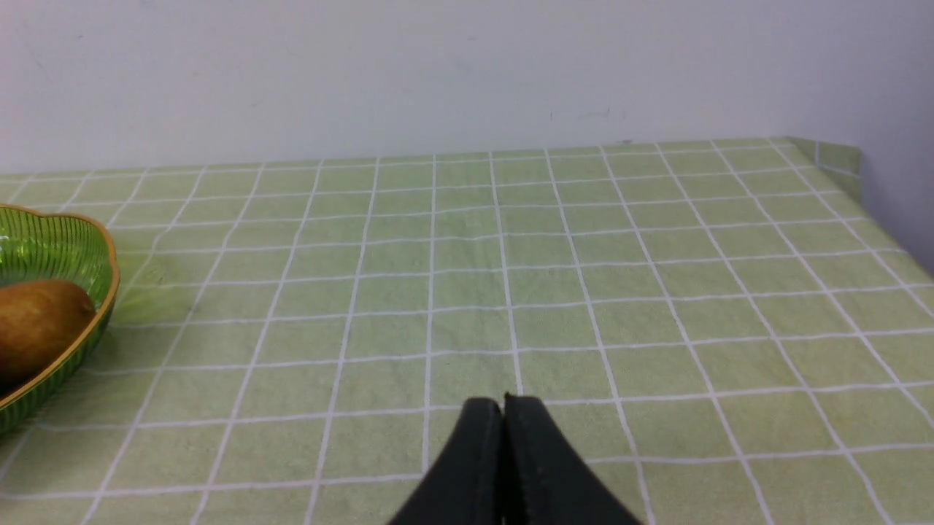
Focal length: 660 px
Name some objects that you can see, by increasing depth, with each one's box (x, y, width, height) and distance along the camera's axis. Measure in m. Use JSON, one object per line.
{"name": "brown potato", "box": [0, 279, 96, 110], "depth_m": 0.323}
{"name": "green bowl", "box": [0, 204, 120, 230], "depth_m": 0.407}

